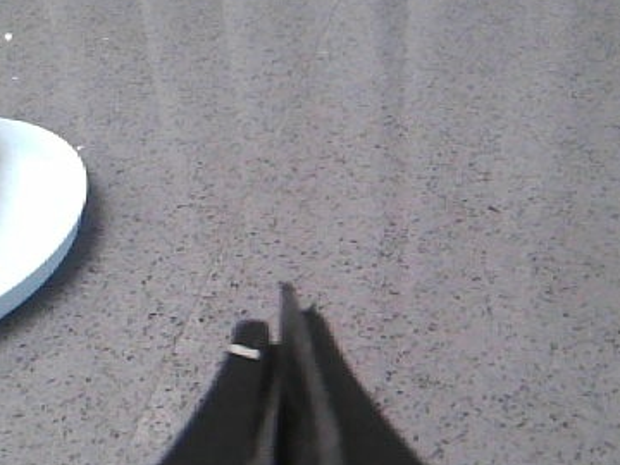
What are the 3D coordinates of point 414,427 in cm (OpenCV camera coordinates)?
(3.7, 7.0, 32.0)

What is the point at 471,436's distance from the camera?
0.316 meters

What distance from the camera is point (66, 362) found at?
35.1 centimetres

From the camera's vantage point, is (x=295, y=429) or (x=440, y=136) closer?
(x=295, y=429)

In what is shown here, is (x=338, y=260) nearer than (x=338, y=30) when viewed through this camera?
Yes

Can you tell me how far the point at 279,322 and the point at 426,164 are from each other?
5.50 inches

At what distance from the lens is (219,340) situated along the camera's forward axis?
0.357 meters

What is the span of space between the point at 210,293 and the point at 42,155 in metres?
0.139

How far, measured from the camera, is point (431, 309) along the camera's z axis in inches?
14.45

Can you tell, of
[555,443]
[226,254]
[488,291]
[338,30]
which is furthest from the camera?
[338,30]

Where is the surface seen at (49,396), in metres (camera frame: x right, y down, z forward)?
(-0.102, 0.064, 0.337)

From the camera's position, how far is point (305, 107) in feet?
1.657

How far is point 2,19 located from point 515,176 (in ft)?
1.361

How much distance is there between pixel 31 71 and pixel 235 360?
0.510 meters

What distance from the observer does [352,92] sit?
0.518 m

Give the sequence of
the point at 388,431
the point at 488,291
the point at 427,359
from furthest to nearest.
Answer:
the point at 488,291
the point at 427,359
the point at 388,431

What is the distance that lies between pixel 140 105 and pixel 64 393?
22.7 centimetres

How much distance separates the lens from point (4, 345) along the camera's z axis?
0.360 m

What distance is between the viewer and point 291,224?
1.367 ft

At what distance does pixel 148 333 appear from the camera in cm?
36.2

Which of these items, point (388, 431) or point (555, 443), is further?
point (555, 443)

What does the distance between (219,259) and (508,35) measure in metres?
0.286

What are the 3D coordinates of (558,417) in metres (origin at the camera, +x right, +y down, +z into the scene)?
(0.090, 0.066, 0.322)
